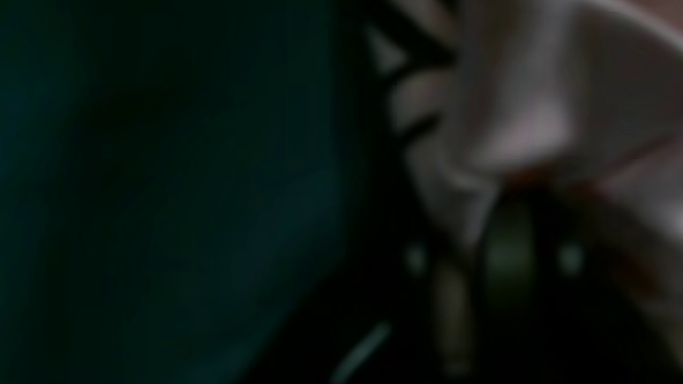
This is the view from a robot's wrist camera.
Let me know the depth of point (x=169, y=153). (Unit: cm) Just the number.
11.7

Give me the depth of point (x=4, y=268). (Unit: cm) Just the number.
11.4

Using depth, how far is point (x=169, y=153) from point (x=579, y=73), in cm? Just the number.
7.1

